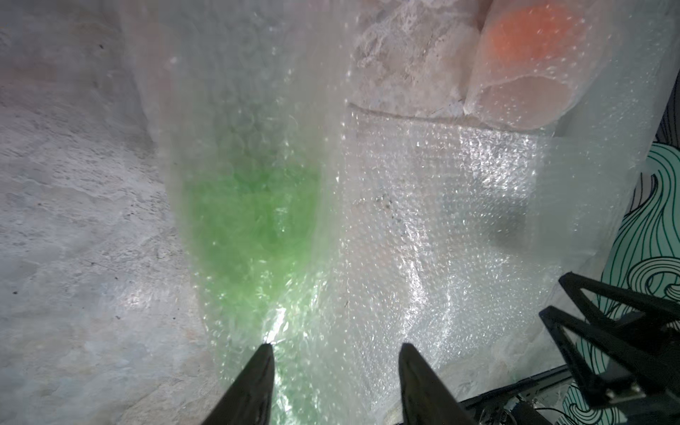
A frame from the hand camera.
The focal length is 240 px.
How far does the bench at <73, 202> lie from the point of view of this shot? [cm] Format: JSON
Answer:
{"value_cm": 14.2}
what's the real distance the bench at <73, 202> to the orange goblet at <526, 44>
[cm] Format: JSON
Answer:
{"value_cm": 32.9}
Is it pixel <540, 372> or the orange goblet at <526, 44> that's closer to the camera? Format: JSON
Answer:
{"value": "orange goblet at <526, 44>"}
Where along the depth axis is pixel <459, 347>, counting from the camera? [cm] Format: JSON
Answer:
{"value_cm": 35.1}
